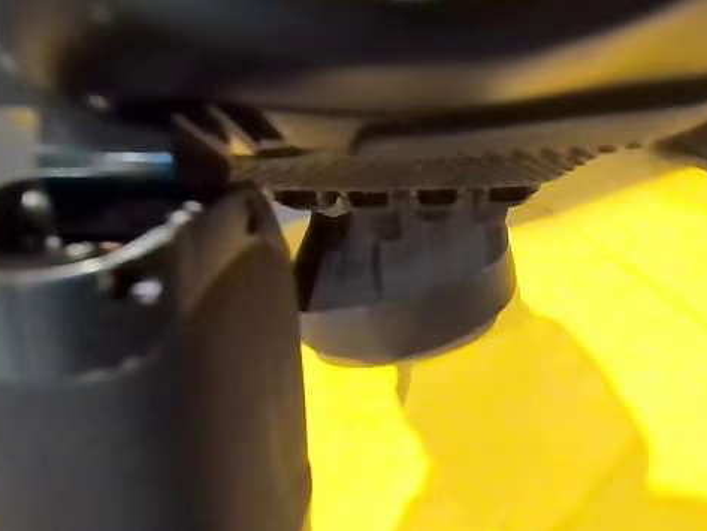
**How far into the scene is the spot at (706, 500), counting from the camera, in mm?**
137 mm

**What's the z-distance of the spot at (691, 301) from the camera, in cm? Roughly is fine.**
21 cm

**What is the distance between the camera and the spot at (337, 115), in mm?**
56 mm

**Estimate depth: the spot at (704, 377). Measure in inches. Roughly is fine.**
7 in

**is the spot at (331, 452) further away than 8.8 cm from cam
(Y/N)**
Y

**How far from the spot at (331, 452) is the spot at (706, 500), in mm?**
137 mm

